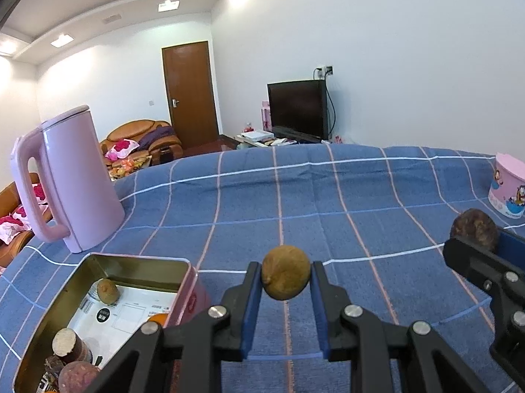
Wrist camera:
Operator: The brown kiwi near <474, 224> is not as close as the small tan-brown round fruit near <286, 266> to which side edge of the photo, left or right?
Robot: left
Operator: Counting pixel columns from the left edge, does the brown kiwi come before the middle column?
Robot: no
